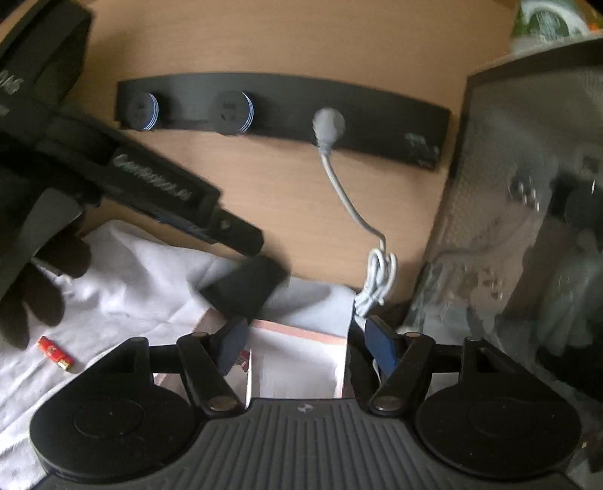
The camera is separated from point (99, 419) by 0.04 meters.
Point (99, 419) lies at a distance from point (407, 224) of about 0.38 meters.
The z-distance from the camera to point (215, 372) is 0.07 meters.
The range from the camera to point (407, 224) is 0.36 meters.
